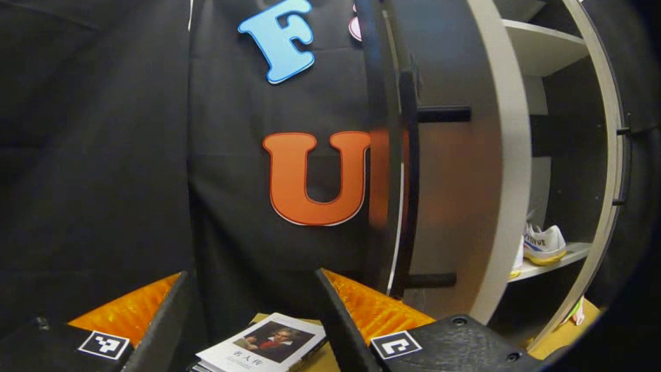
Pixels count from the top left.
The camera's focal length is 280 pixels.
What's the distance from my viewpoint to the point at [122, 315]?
78 mm
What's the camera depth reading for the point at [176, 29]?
660 mm
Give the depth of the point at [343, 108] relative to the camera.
837 mm
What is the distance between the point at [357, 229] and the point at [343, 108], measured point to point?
424 mm
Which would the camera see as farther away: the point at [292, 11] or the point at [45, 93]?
the point at [292, 11]
